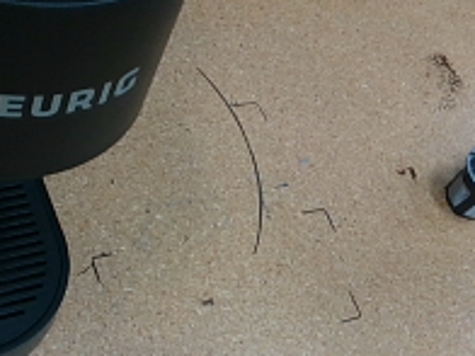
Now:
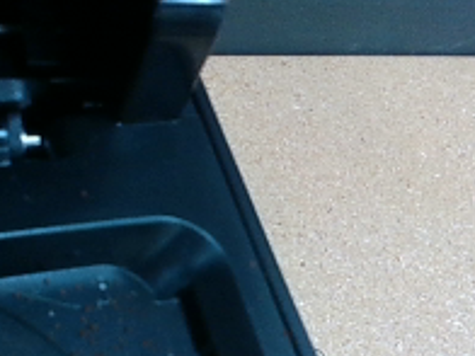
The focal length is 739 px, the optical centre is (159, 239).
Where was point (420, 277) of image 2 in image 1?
[335, 54]
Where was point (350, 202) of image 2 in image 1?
[277, 2]
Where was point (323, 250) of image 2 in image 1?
[257, 36]
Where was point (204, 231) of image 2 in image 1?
out of view
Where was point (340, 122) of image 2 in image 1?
out of view
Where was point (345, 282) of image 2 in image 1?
[275, 57]
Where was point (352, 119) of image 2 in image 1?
out of view
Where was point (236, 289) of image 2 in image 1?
out of view
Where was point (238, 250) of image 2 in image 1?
out of view
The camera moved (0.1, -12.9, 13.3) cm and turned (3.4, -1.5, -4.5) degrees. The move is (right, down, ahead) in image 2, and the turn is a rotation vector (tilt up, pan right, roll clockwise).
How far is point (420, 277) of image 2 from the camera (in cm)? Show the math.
Same point in image 1: (335, 54)
Lens distortion: small
Without the rotation = (335, 54) rotated by (-3.4, 1.5, 4.5) degrees = (365, 114)
Shift in y = 114 - 277 = -163 px
Pixels from centre = 114 - 239 = -125 px
Depth = (focal length * move down - pixels from centre * move ahead) / shift = (739 * (-12.9) - (-125) * 13.3) / (-163) = (-9533.1 - (-1662.5)) / (-163) = -7870.6 / (-163) = 48.3 cm
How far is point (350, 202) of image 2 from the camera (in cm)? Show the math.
Same point in image 1: (277, 2)
Lens distortion: small
Without the rotation = (277, 2) rotated by (-3.4, 1.5, 4.5) degrees = (311, 59)
Shift in y = 59 - 202 = -143 px
Pixels from centre = 59 - 239 = -180 px
Depth = (focal length * move down - pixels from centre * move ahead) / shift = (739 * (-12.9) - (-180) * 13.3) / (-143) = (-9533.1 - (-2394)) / (-143) = -7139.1 / (-143) = 49.9 cm
